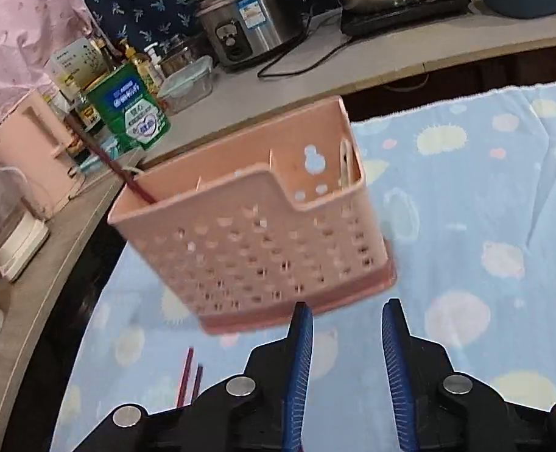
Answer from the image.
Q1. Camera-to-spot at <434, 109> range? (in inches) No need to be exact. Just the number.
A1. 18

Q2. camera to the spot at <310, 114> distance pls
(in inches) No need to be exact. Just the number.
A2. 10

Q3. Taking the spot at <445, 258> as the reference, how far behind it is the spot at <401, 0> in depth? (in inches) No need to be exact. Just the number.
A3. 14

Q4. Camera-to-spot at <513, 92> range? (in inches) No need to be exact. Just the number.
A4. 16

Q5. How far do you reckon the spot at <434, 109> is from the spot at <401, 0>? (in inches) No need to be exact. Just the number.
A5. 14

